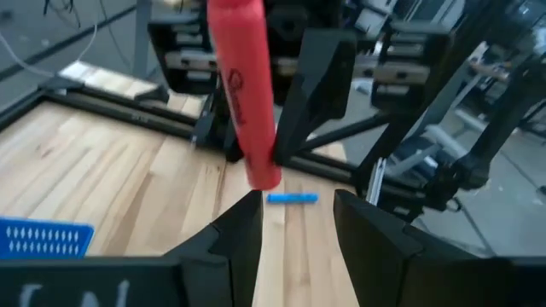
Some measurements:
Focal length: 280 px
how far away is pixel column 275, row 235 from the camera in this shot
Roughly 0.517 metres.

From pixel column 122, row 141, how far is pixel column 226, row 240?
Roughly 0.575 metres.

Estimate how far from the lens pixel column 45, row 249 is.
Roughly 0.357 metres.

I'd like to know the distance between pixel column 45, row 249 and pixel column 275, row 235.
Roughly 0.341 metres.

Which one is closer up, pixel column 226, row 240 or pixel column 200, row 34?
Pixel column 226, row 240.

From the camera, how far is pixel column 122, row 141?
Roughly 0.555 metres.

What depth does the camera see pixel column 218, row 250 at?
Roughly 0.061 metres.

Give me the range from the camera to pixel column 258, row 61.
Roughly 0.092 metres.

